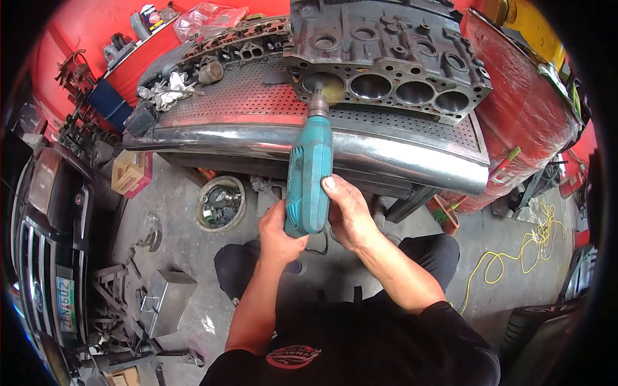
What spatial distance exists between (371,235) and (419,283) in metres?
0.14

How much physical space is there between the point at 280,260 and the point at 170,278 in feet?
2.62

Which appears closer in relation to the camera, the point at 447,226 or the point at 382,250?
the point at 382,250

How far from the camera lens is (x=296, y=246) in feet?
1.02

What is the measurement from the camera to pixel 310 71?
0.26 m

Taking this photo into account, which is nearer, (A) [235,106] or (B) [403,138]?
(B) [403,138]

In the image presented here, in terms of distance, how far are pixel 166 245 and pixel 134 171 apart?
60.4 cm

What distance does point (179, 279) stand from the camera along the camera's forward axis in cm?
82.1

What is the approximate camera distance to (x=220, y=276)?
17.18 inches

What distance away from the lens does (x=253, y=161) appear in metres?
0.66

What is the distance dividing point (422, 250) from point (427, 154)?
277 mm

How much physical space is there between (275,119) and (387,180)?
0.37 meters

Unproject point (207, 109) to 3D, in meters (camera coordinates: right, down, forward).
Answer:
(-0.255, -0.243, 0.452)

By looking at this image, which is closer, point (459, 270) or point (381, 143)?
point (381, 143)

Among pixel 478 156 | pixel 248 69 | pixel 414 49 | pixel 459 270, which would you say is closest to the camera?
pixel 414 49

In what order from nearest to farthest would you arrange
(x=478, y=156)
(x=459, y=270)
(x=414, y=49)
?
(x=414, y=49) < (x=478, y=156) < (x=459, y=270)

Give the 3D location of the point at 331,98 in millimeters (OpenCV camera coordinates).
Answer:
(53, -184, 322)

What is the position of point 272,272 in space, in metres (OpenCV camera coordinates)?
(-0.052, 0.127, 0.326)

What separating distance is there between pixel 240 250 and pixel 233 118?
32.0cm

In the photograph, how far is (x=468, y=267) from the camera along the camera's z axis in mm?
712

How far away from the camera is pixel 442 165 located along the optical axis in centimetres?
31.7

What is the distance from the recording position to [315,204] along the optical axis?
248 millimetres

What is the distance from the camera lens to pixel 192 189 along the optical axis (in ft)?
3.74
